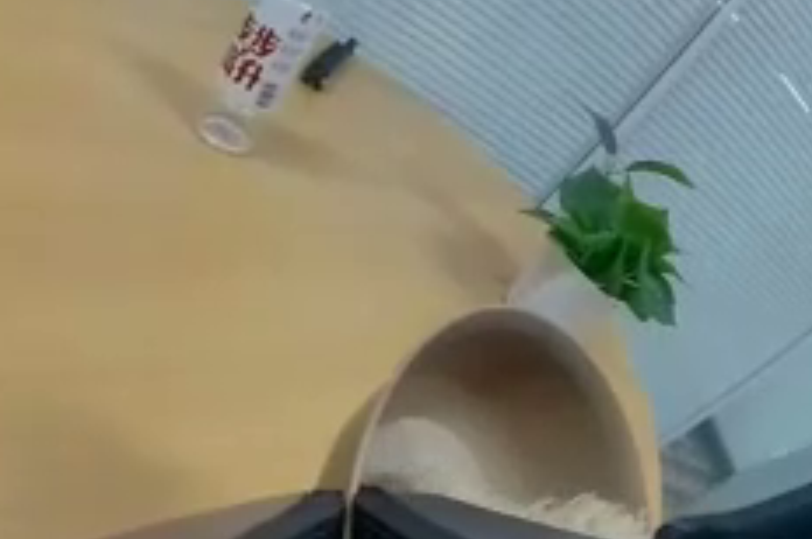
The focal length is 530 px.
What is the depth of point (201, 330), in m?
0.33
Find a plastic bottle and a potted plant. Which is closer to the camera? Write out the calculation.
Plastic bottle: at (295, 1), depth ≈ 40.3 cm
Potted plant: at (607, 253), depth ≈ 47.1 cm
Depths: 40.3 < 47.1
Closer: plastic bottle
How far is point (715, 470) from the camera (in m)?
1.92
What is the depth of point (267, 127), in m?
0.57
